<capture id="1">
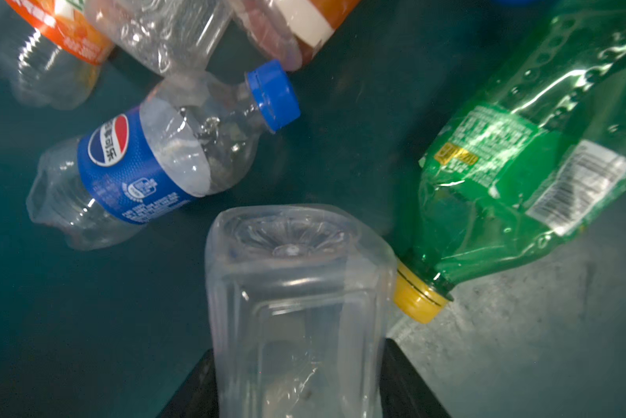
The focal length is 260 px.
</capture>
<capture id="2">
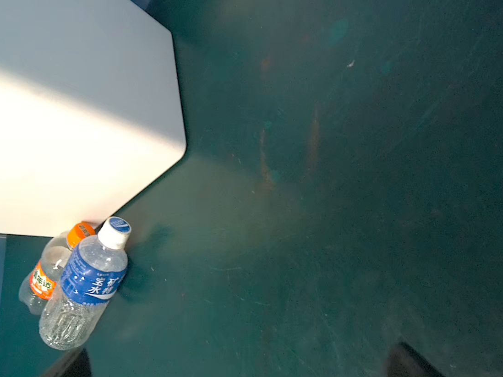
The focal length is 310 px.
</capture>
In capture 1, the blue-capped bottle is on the left.
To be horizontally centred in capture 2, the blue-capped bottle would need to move right.
